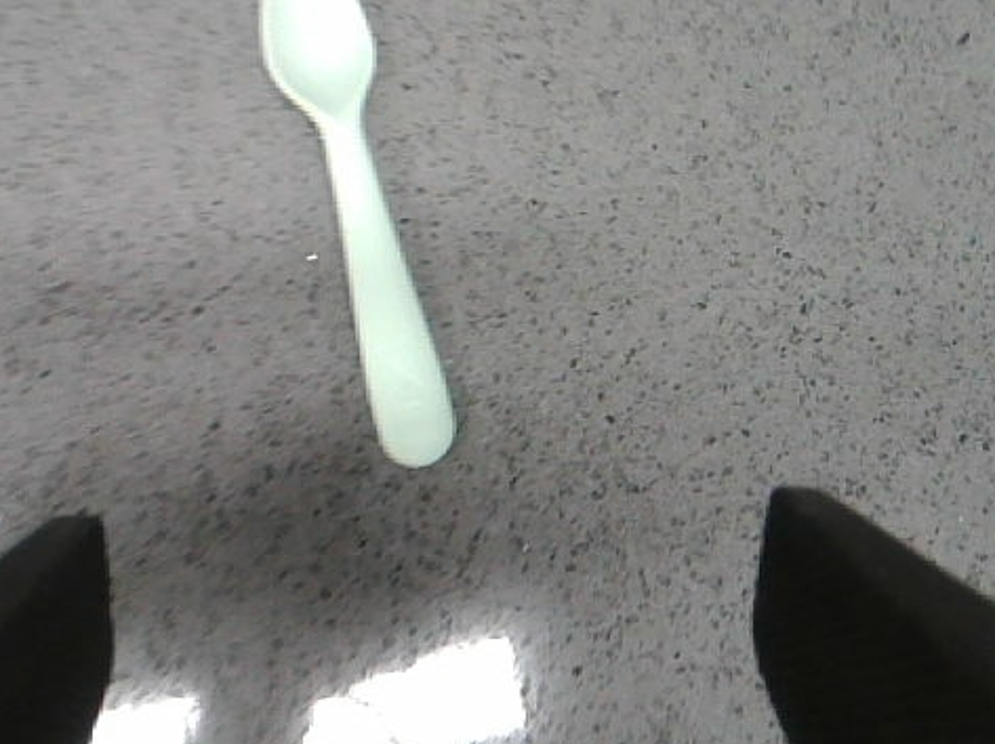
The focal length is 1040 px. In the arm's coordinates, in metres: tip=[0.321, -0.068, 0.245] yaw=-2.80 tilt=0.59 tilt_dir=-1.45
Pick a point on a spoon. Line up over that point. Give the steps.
Spoon: pixel (314, 28)
Going straight down, the gripper lands at: (326, 535)
Offset right in the picture ≈ -0.007 m
Offset up in the picture ≈ 0.149 m
Picture right, in the arm's axes = (cos(yaw), sin(yaw)) = (cos(-2.80), sin(-2.80)) = (-0.942, -0.335)
Picture up, in the arm's axes = (-sin(yaw), cos(yaw)) = (0.335, -0.942)
Move = offset right × picture right + offset up × picture up = -0.007 × (-0.942, -0.335) + 0.149 × (0.335, -0.942) = (0.057, -0.138) m
Target = tip + move = (0.321, -0.068) + (0.057, -0.138) = (0.378, -0.206) m
Distance to move = √(0.057² + (-0.138)²) = 0.149 m
Already lined up (within 0.02 m)? 0.149 ≥ 0.02, so no
